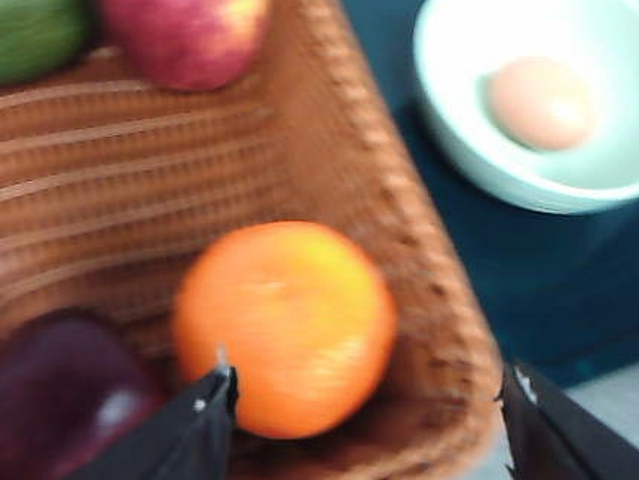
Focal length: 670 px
Q: The surface at <195, 104> or the surface at <574, 452>, farther from camera?
A: surface at <195, 104>
Q: In the actual world, the surface at <195, 104> is how far from the surface at <193, 26>? In millimetres, please. Just the number.
A: 55
Q: What distance is the surface at <335, 88> from the camera at? In millimetres, please. Just the number.
A: 289
